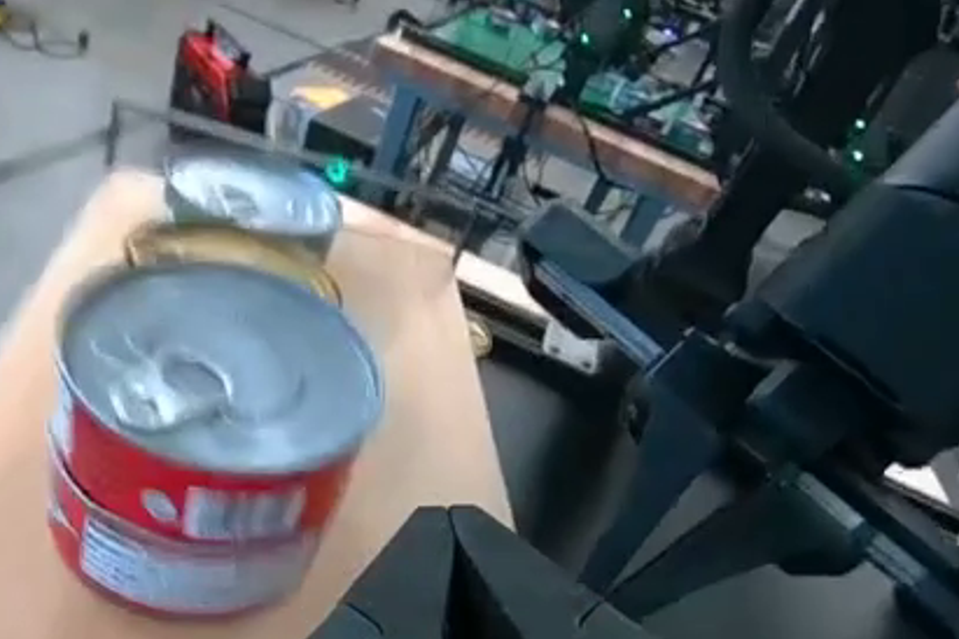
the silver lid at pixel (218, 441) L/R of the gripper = left
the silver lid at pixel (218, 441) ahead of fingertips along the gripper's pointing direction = 7.1 cm
